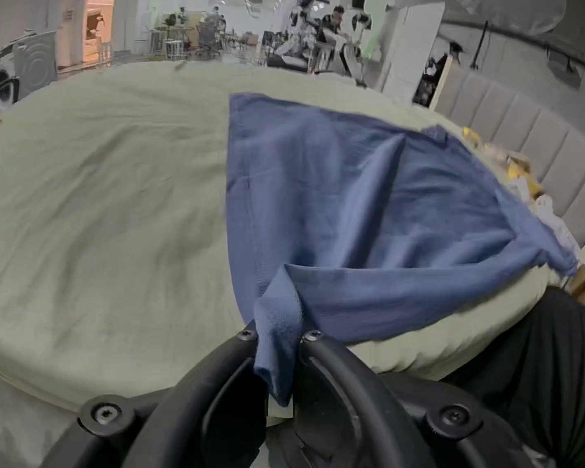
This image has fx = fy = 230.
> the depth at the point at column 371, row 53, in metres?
2.86 metres
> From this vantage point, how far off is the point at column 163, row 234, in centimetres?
14 centimetres
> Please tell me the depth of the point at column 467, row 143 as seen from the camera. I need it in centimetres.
71 centimetres
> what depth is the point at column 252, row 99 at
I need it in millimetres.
358 millimetres
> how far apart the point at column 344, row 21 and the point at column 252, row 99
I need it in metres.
2.98 metres
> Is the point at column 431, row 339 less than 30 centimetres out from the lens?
yes
